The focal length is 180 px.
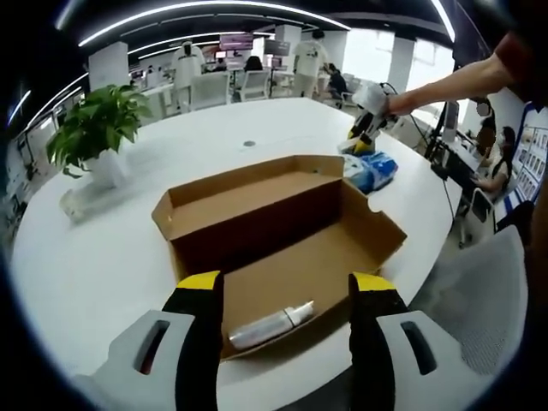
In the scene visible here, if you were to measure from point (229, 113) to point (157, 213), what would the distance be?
0.769m

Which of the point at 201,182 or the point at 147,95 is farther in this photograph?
the point at 147,95

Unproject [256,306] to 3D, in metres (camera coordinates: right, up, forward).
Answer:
(-0.036, -0.152, 0.221)

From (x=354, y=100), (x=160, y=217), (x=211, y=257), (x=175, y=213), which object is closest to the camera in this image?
(x=160, y=217)

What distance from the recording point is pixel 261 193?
0.307 meters

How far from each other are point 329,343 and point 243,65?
3581 millimetres

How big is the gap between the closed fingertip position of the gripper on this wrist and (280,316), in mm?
118

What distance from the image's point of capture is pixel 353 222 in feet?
1.026

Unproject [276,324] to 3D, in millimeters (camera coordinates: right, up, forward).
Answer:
(-7, -154, 184)

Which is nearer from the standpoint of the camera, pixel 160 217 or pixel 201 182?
pixel 160 217

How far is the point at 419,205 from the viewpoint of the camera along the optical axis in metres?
0.402

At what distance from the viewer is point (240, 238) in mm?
256

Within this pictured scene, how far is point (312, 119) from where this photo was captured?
0.797m

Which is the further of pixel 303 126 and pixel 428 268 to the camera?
pixel 303 126

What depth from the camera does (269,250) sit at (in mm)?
293

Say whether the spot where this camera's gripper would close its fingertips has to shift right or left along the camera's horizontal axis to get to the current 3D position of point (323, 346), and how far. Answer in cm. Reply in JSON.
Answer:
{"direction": "right", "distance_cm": 5.9}

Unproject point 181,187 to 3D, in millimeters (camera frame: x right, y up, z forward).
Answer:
(-198, 23, 317)

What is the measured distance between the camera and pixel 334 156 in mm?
324

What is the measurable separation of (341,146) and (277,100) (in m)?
0.804

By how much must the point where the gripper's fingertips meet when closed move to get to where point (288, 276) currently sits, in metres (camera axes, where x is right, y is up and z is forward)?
(0.012, -0.069, 0.135)

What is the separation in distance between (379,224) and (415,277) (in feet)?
0.486

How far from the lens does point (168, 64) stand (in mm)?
3484

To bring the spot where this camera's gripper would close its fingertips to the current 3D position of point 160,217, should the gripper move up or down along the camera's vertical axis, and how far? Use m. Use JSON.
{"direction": "up", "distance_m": 0.024}

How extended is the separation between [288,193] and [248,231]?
0.084m

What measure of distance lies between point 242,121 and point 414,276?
2.626 feet

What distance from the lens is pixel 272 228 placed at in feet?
0.921

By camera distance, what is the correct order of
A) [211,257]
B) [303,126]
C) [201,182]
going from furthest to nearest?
[303,126]
[201,182]
[211,257]
